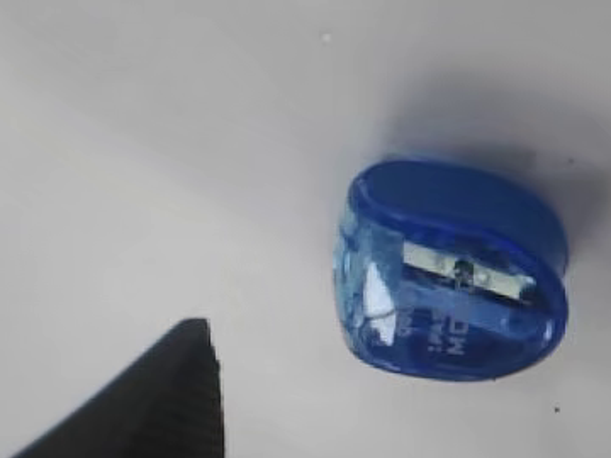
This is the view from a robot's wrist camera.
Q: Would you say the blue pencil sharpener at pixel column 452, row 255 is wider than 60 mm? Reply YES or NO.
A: NO
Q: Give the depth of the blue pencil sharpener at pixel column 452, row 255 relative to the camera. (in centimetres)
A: 13.4 cm
